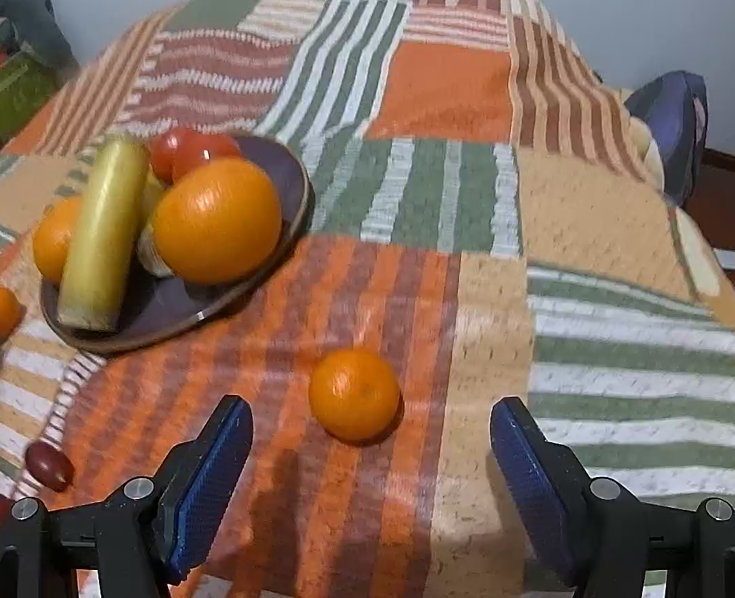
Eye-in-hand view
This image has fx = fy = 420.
What depth would a depth sensor at the camera report for the spot at <511, 443>? Report lengths in millimeters. A rough figure will do.
=> Approx. 93 mm.
Which has the lower depth value, the spot at <144, 38> or the spot at <645, 74>?
=> The spot at <144, 38>.
quick q: the spot at <350, 220> under 410 mm from the cam? Write 1 for yes and 0 for no.
=> 1
What's the depth to the spot at <180, 247>? Report lengths in millimeters. A rough figure will do.
=> Approx. 180 mm.
Report the depth value at the spot at <447, 359>. Report lengths in millimeters. A rough figure will do.
=> Approx. 172 mm.
